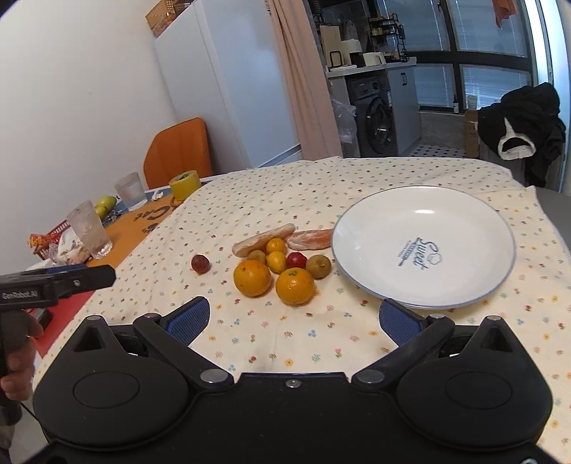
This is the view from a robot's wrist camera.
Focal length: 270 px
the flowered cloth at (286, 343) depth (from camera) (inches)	9.2
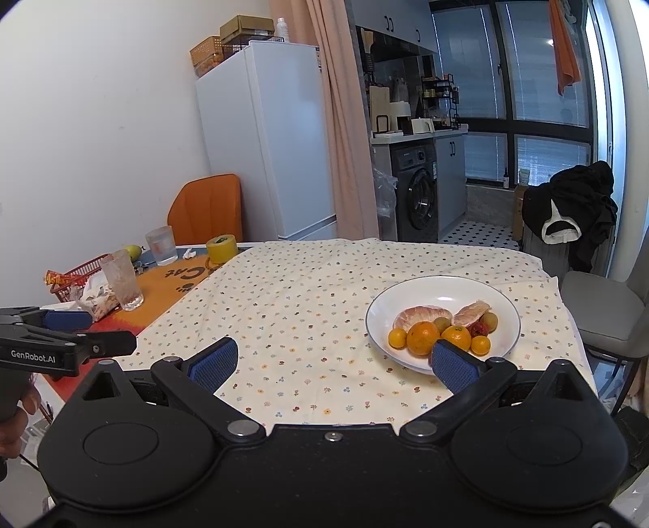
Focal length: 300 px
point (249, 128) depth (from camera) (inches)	44.4
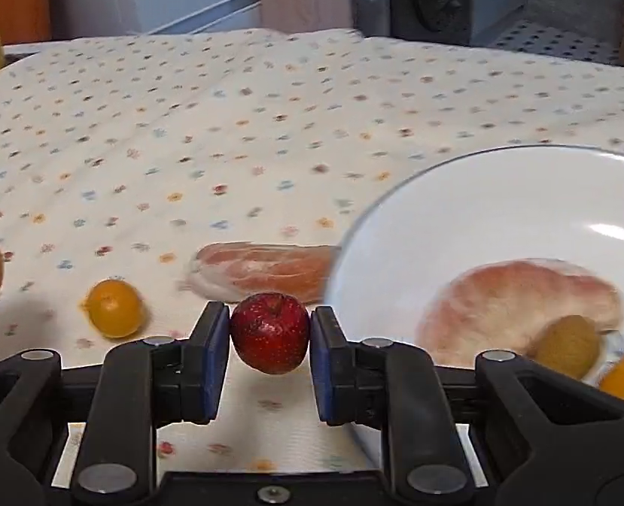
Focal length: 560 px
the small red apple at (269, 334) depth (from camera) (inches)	5.2
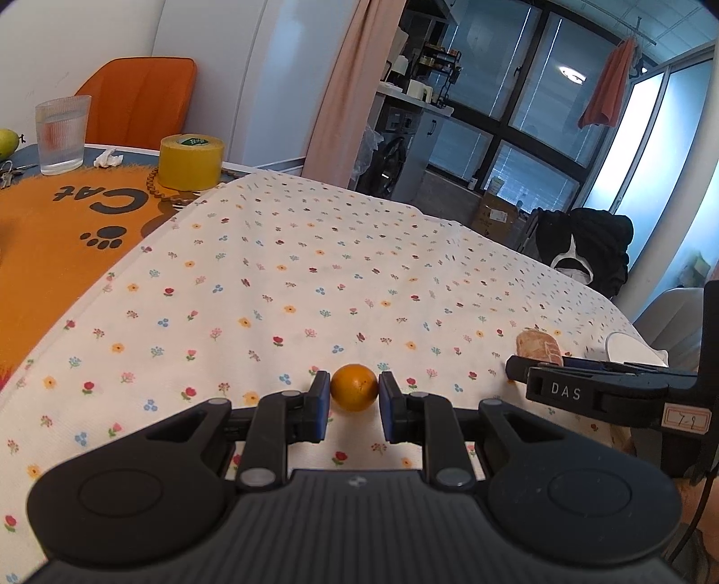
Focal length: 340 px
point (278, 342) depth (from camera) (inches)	7.8
